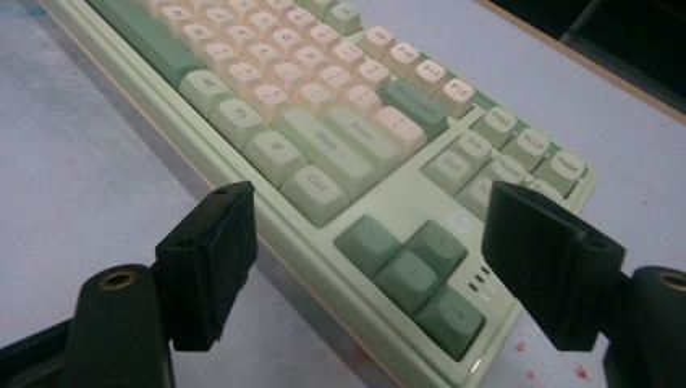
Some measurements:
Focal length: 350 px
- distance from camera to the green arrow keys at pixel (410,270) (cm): 12
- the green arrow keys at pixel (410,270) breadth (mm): 17
